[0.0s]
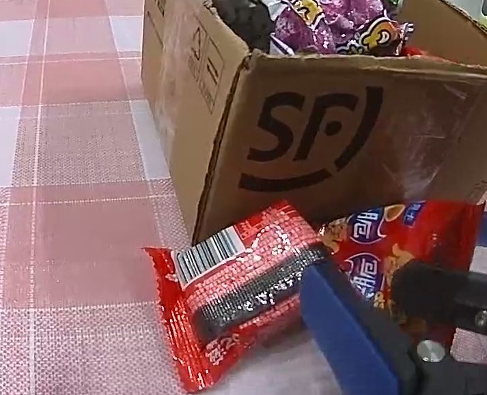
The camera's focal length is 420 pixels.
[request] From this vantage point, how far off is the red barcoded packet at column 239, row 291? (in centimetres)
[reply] Maybe 19.0 cm.
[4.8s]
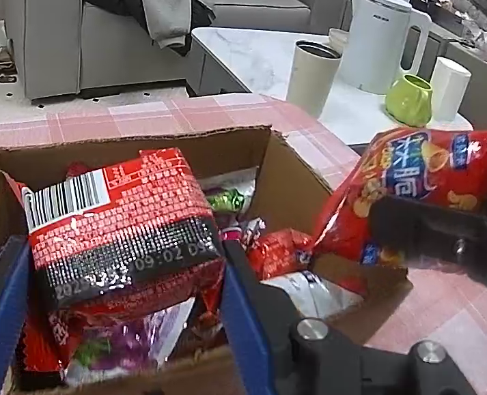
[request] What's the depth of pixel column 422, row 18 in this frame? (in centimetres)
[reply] Somewhere near 111.4 cm.
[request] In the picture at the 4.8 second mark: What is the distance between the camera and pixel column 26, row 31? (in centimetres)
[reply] I'd say 137.8 cm.
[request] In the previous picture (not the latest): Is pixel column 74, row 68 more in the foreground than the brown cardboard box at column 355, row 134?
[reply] No
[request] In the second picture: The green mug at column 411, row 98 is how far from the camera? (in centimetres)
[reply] The camera is 104.8 cm from the green mug at column 411, row 98.
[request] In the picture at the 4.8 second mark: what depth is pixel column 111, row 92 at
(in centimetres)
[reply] I'd estimate 184.4 cm.
